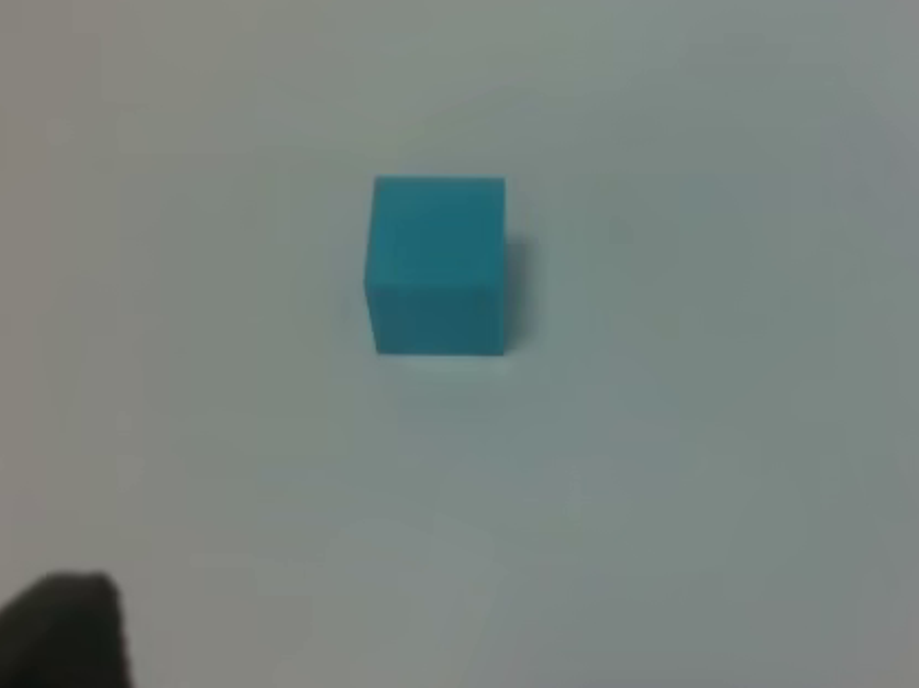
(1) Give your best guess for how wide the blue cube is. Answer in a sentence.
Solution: It's about 3.8 centimetres across.
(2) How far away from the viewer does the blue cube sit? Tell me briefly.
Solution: Maybe 35.8 centimetres.
